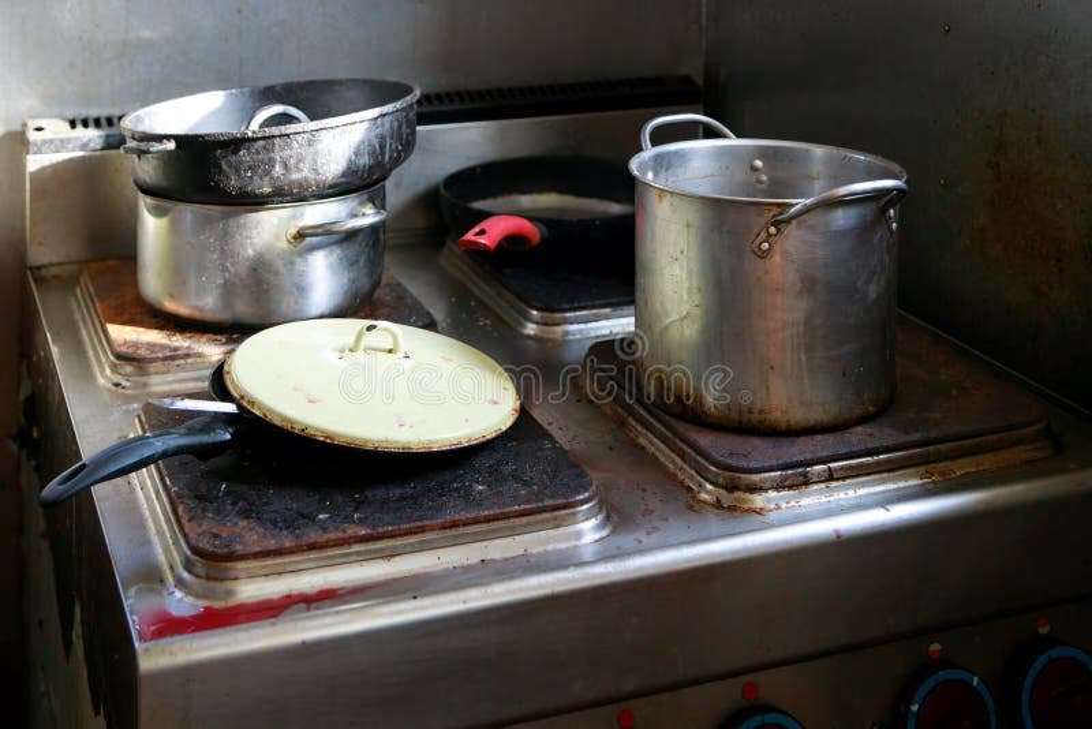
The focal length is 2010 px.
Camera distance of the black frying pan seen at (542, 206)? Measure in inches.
Around 82.7 in.
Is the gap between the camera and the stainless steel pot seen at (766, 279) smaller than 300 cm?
Yes.
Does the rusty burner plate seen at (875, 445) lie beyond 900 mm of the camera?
Yes.
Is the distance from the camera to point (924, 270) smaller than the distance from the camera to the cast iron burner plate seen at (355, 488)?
No.
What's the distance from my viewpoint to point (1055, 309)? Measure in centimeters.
Around 170.3 cm.
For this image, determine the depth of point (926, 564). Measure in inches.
Around 59.1 in.
